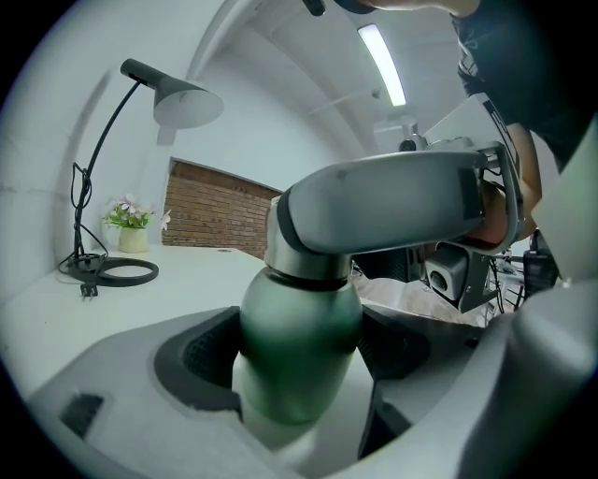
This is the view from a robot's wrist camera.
Does the surface at (319, 148) fall at a range of less than 4000 mm from the camera? Answer in JSON.
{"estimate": true}

Does the green bottle located at (299, 345) fall at a range of less than 140 mm from the camera? Answer in JSON.
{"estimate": true}

Does the surface at (207, 355) fall at a range of less than 30 mm from the camera? Answer in JSON.
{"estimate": false}

Does the surface at (177, 254) fall at a range of less than 200 mm from the camera? Answer in JSON.
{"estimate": false}

Does the surface at (408, 135) fall at a range of less than 800 mm from the camera? Answer in JSON.
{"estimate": false}

Does the surface at (202, 179) fall at a range of less than 2700 mm from the camera? Answer in JSON.
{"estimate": true}

what is distance of the surface at (188, 130) to the camera
Give it in mm. Answer in JSON.
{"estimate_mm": 973}

